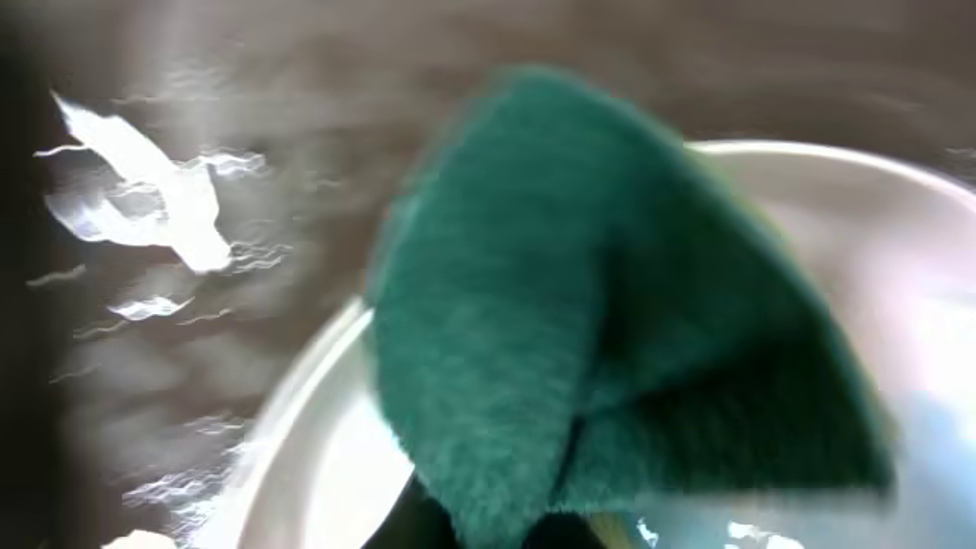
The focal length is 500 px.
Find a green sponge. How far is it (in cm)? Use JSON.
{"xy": [612, 305], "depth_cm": 10.7}
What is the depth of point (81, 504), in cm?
9.5
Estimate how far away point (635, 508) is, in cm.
10.6
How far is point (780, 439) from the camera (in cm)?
11.3
